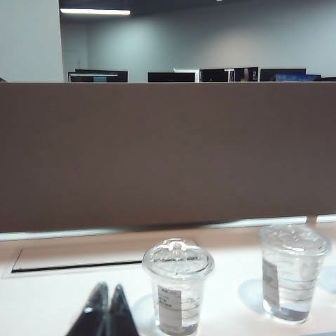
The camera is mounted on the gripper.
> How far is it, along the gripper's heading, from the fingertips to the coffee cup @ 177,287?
The coffee cup @ 177,287: 217mm.
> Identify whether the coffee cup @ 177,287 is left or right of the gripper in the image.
Right, that's it.
